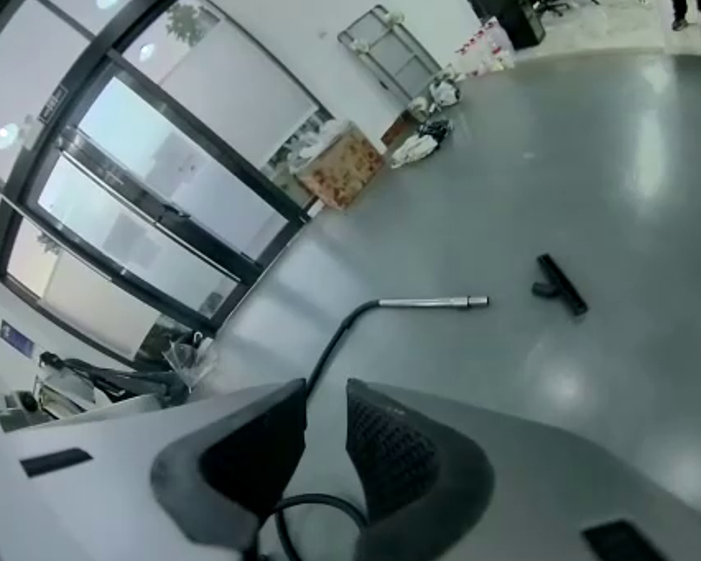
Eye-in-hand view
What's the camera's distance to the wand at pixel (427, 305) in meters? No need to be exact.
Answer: Approx. 1.0 m
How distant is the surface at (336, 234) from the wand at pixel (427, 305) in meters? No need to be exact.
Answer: Approx. 1.1 m
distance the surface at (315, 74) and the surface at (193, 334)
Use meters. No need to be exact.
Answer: Approx. 2.8 m
